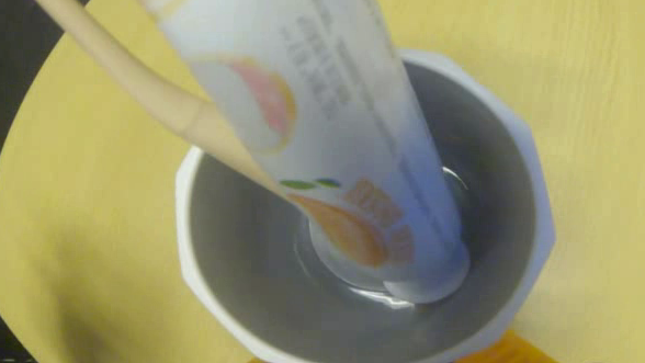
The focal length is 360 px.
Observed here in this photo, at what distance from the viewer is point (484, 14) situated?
0.16m

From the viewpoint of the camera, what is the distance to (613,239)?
0.400ft

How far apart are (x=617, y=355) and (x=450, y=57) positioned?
202 millimetres

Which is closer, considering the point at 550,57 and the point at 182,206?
the point at 182,206

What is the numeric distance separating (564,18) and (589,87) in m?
0.05

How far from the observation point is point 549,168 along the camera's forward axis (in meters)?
0.14

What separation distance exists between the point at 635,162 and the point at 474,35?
0.387 feet

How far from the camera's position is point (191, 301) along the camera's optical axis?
17.9 cm

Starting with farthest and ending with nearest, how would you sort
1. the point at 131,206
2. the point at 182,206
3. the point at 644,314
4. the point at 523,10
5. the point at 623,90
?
the point at 131,206
the point at 523,10
the point at 623,90
the point at 644,314
the point at 182,206

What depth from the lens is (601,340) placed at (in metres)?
0.11

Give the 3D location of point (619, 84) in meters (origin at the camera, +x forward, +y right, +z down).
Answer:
(0.132, 0.156, -0.055)

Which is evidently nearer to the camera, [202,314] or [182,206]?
[182,206]

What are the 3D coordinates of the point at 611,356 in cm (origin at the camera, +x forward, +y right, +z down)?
(10.9, 13.2, 10.9)

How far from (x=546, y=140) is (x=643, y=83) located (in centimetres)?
7.9

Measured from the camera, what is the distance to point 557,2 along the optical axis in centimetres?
14.9

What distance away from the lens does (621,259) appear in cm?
11.9

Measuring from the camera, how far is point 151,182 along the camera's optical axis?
198mm

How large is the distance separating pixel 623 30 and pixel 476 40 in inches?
3.97

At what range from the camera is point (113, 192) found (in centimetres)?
20.7

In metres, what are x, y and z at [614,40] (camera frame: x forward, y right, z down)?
(0.135, 0.166, -0.089)

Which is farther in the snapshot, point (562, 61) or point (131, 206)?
point (131, 206)

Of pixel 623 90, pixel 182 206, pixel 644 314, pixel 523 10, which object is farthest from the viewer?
pixel 523 10
